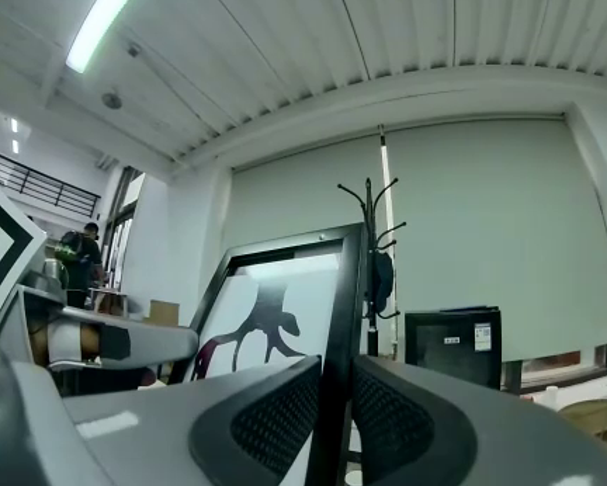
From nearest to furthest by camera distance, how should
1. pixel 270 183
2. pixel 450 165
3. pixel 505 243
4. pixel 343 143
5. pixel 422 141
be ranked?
1. pixel 505 243
2. pixel 450 165
3. pixel 422 141
4. pixel 343 143
5. pixel 270 183

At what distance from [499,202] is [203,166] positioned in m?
2.872

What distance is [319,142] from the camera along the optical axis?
1.854 metres

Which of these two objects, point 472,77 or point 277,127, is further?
point 277,127

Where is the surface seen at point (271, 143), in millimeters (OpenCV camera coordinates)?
(-326, -965, 2006)

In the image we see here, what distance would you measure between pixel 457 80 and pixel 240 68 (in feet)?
5.445

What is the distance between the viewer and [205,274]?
1.973 m

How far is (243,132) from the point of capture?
1.988 m

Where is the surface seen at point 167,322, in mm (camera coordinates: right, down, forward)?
(-1438, 806, 2020)

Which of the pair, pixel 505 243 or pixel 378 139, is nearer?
pixel 505 243

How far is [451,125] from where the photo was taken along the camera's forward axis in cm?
131.1

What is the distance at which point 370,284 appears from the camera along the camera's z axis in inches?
35.36

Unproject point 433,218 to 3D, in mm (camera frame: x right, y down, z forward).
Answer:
(858, -172, 1246)

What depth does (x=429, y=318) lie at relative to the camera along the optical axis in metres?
0.684

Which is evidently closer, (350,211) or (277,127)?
(350,211)

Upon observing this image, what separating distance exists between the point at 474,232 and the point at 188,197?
2744 mm

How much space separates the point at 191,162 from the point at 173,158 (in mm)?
422

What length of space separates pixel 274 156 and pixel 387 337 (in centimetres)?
190.6

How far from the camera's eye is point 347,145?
1717 mm

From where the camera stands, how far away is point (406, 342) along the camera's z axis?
69.9 centimetres

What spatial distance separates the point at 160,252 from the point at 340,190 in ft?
7.251

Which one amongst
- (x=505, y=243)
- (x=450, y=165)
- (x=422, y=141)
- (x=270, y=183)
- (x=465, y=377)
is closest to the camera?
(x=465, y=377)

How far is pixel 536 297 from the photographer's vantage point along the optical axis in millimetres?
807
